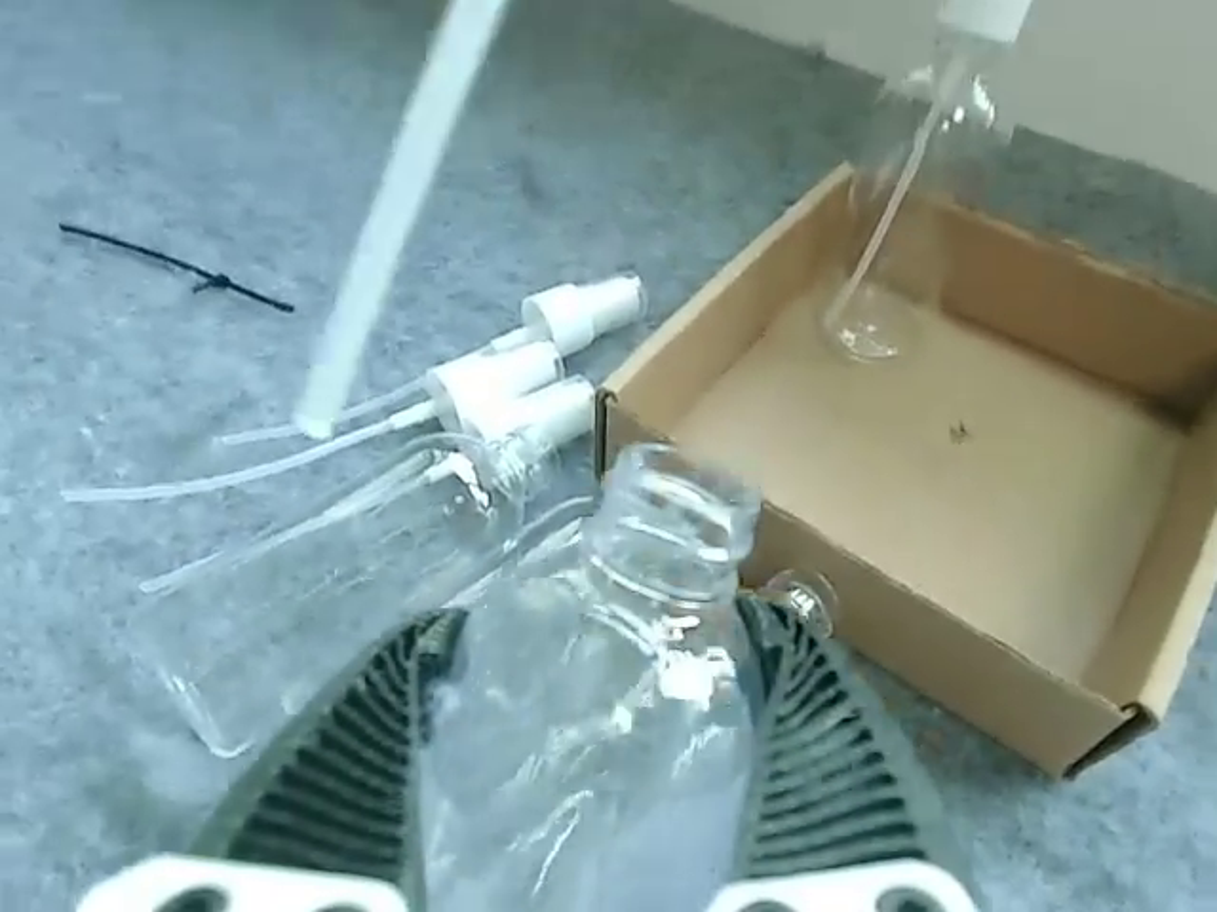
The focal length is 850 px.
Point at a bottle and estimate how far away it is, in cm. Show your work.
Location: (590, 755)
Endpoints: (449, 678), (757, 678)
Span in the image = 757 - 449 = 308 px
True span ≈ 3.9 cm
Depth = focal length * true span / span in the image = 850 * 3.9 / 308 = 10.8 cm
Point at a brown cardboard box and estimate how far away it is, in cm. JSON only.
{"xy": [999, 493], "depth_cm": 26.8}
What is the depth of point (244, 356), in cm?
29.4
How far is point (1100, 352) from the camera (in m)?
0.297
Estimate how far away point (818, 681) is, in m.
0.102
